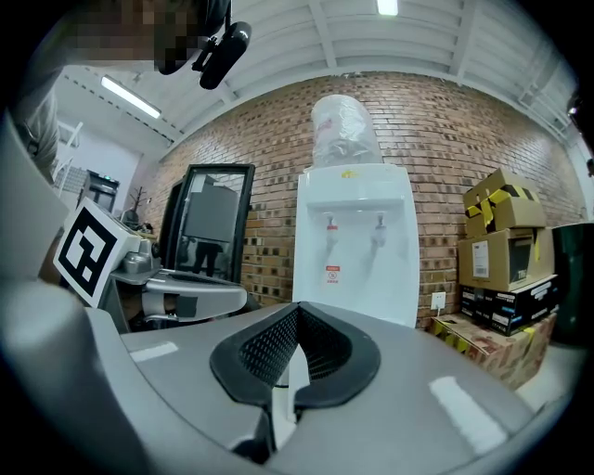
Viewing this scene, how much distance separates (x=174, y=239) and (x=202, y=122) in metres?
2.109

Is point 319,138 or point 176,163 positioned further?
point 176,163

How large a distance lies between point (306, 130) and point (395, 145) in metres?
0.641

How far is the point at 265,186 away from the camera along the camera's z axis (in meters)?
0.940

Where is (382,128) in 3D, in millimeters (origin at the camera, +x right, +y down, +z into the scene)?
(579, -736, 739)

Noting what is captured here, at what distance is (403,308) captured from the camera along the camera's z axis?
256 millimetres

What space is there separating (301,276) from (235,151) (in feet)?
4.447

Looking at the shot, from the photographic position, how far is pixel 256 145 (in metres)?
1.063

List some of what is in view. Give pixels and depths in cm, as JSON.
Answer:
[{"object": "dispenser", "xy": [357, 250], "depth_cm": 32.8}]

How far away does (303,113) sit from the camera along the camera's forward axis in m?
0.967

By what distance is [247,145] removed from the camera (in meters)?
1.106

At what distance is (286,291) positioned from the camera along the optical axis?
766 mm

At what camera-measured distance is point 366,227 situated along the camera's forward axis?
330 millimetres

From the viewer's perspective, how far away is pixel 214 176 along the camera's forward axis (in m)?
0.620

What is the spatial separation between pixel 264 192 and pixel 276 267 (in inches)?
20.29

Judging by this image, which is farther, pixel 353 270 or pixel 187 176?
pixel 187 176

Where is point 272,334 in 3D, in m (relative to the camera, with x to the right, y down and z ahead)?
(-0.016, 0.058, 0.071)

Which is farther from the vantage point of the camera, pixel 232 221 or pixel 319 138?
pixel 232 221
